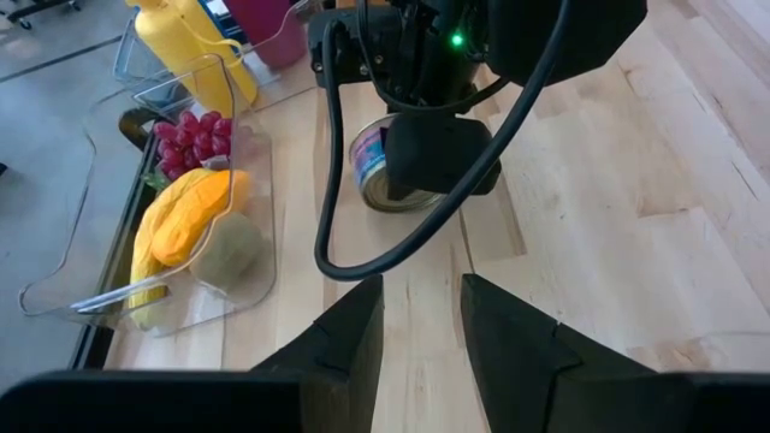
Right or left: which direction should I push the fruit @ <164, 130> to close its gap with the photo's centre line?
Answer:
Right
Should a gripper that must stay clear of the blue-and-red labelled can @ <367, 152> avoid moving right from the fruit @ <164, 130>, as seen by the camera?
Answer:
Yes
